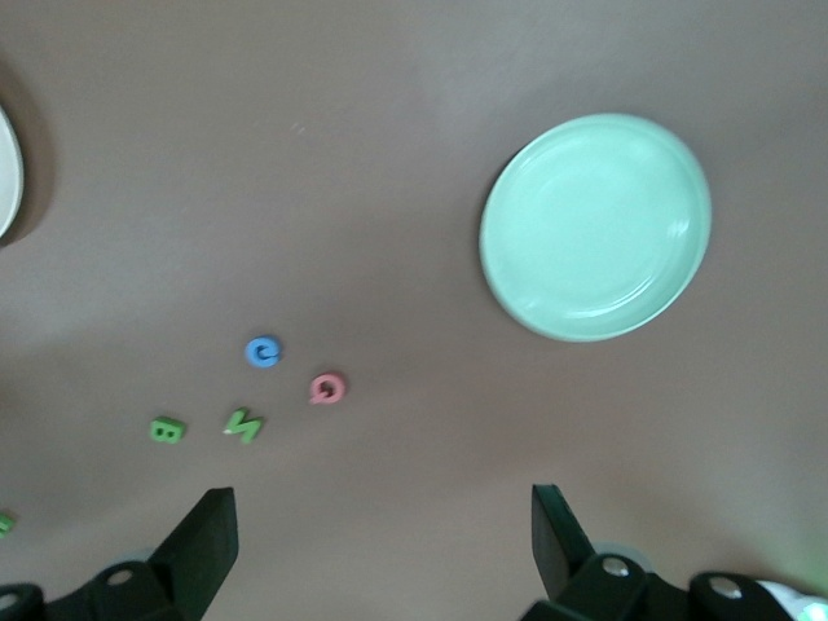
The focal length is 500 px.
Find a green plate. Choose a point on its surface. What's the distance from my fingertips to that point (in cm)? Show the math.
Where the fingertips would meet: at (383, 494), depth ≈ 16.4 cm
Green plate: at (597, 225), depth ≈ 46.0 cm
Forward = object depth - fingertip depth = 46.0 - 16.4 = 29.6 cm
Right of the fingertips ≈ 17.7 cm
Down from the fingertips ≈ -14.0 cm
Distance = sqrt(forward^2 + right^2 + down^2) = sqrt(29.6^2 + 17.7^2 + (-14.0)^2) = 37.2 cm
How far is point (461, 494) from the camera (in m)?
0.557
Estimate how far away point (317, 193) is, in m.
0.462
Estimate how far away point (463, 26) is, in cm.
41.6
